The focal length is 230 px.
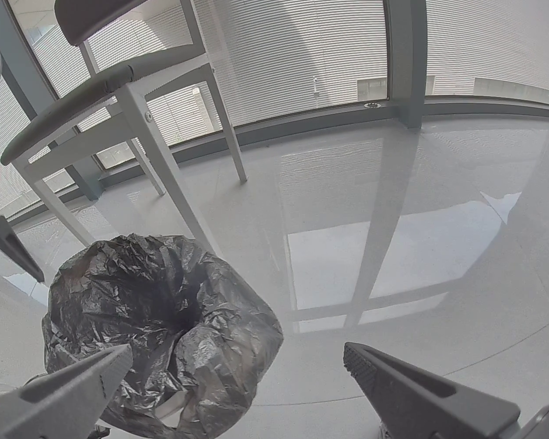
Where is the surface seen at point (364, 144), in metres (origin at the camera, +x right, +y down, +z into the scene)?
(0.329, -0.269, 0.791)

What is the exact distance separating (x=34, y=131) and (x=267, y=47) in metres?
0.824

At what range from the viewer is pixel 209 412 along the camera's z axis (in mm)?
138

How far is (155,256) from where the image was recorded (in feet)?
0.818

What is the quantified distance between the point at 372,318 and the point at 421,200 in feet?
1.181

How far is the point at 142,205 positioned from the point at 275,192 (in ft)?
1.672

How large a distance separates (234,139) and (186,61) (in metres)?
0.304

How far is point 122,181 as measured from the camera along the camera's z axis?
3.089ft

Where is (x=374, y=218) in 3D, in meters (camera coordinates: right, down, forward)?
(0.249, -0.005, 0.553)

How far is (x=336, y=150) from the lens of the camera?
791 millimetres

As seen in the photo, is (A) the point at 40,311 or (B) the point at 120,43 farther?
(B) the point at 120,43

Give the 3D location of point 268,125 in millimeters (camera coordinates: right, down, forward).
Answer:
(-15, -376, 882)

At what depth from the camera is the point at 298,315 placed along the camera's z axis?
1.357ft

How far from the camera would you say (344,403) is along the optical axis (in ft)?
0.954

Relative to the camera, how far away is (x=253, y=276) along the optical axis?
1.612 feet

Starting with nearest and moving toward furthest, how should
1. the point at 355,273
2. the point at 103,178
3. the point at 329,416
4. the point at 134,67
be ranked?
1. the point at 134,67
2. the point at 329,416
3. the point at 355,273
4. the point at 103,178

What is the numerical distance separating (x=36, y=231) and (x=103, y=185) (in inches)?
20.83

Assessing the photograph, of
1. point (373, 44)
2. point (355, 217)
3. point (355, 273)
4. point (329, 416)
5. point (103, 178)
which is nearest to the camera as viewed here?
point (329, 416)

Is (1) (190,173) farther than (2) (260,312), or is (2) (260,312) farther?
(1) (190,173)

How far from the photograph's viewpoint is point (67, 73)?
611mm

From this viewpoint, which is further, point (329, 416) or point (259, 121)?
point (259, 121)

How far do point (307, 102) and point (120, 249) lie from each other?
0.923m

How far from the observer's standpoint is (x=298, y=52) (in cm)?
77.8
